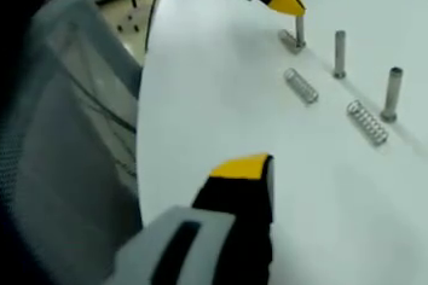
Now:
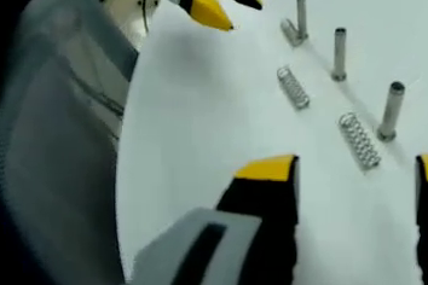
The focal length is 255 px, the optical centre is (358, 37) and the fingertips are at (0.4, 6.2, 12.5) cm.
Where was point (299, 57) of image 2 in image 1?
[300, 61]
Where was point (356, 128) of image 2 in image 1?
[362, 113]
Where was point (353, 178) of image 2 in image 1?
[364, 153]
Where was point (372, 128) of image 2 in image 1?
[376, 113]
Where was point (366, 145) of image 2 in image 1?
[374, 126]
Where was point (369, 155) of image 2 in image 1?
[377, 133]
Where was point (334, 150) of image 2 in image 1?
[343, 134]
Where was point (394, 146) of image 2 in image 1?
[397, 126]
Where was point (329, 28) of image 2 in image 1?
[324, 36]
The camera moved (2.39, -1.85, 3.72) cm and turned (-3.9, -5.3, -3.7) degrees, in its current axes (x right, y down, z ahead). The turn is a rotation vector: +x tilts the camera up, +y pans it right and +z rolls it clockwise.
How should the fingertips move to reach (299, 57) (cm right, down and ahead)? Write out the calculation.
In image 1: (300, 61)
Lens distortion: small
Corrected for the turn = (300, 61) rotated by (3.9, 5.3, 3.7) degrees = (324, 40)
Parallax in x = 324 − 299 = 25 px
Pixels from centre = 324 − 358 = -34 px
Depth = (focal length × move right − pixels from centre × move ahead) ÷ parallax = (255 × 2.39 − (-34) × 3.72) ÷ 25 = (609.45 − (-126.48)) ÷ 25 = 735.93 ÷ 25 = 29.4 cm
Right of the camera = (x − centre x) × depth ÷ focal length = (299 − 358) × 29.4 ÷ 255 = -6.8 cm
Down from the camera = (y − centre y) × depth ÷ focal length = (57 − 37) × 29.4 ÷ 255 = 2.3 cm
From the fingertips = (right, down, depth) − fingertips = (-6.8, 2.3, 29.4) − (0.4, 6.2, 12.5) = (-7.2, -3.9, 16.9) cm
Between the fingers? no
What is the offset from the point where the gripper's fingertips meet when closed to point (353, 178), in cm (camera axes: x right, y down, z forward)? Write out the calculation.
In image 1: (364, 153)
Lens distortion: too large to triangulate
Depth by eye ≈ 16.9 cm
Right of the camera ≈ -0.3 cm
Down from the camera ≈ 10.4 cm
From the fingertips = (right, down, depth) − fingertips = (-0.3, 10.4, 16.9) − (0.4, 6.2, 12.5) = (-0.7, 4.2, 4.4) cm
Between the fingers? no
